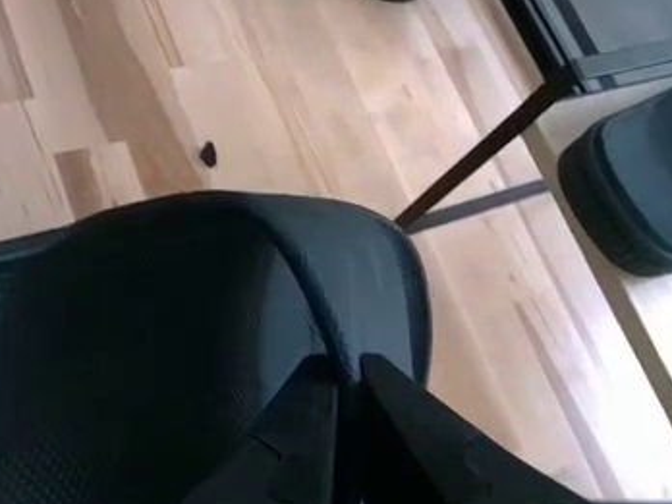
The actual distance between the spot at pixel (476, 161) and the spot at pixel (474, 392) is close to 155 millimetres.
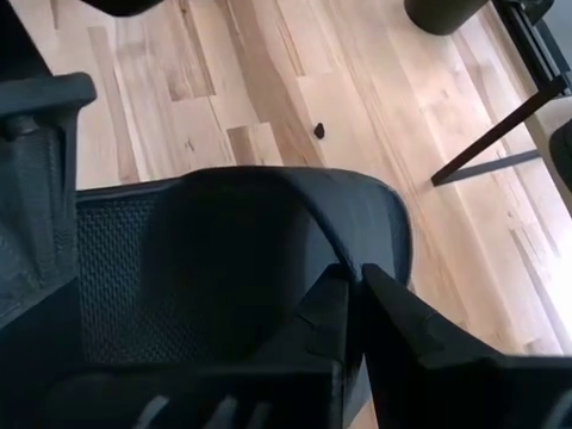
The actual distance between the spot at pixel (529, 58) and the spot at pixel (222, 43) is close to 393 millimetres.
